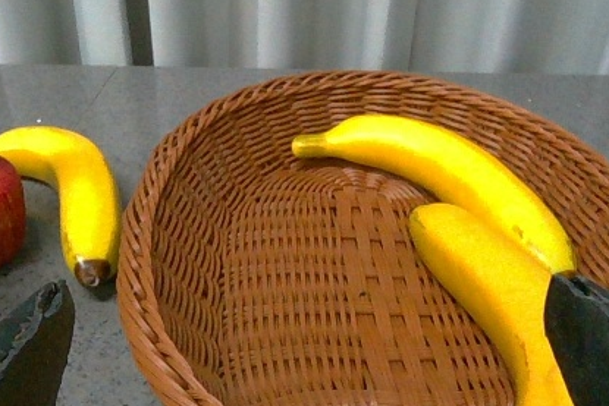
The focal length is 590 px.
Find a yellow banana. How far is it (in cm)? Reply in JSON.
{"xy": [421, 151], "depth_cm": 38.1}
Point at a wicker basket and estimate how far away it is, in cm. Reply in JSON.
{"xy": [307, 352], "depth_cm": 27.5}
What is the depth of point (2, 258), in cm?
34.1
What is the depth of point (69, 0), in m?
0.654
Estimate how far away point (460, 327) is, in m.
0.288
